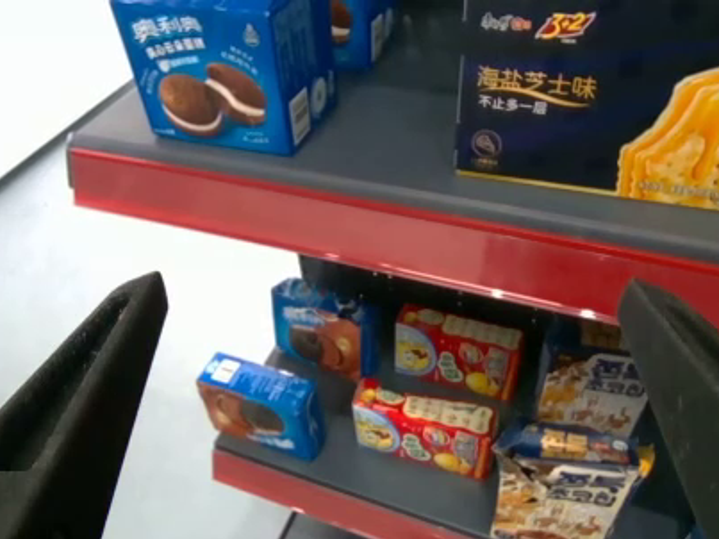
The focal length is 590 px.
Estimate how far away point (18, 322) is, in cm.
142.8
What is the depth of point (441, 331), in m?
0.647
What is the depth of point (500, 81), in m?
0.294
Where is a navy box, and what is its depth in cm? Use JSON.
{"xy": [229, 56], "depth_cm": 32.6}
